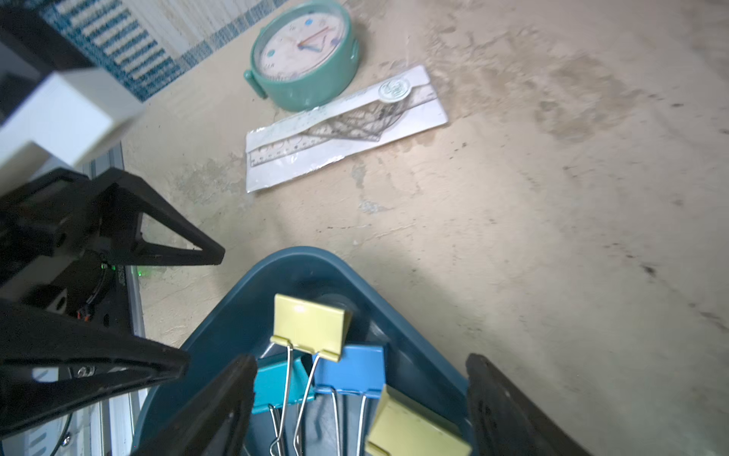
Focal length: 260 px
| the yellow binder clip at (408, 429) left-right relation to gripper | right |
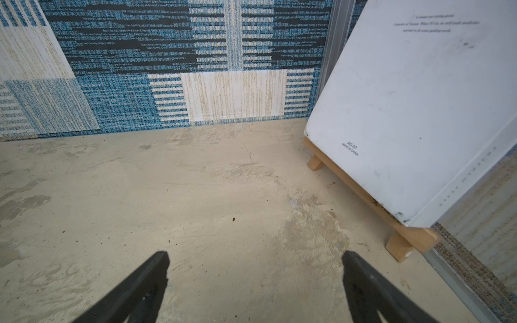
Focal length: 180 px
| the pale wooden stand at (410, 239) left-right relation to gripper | right |
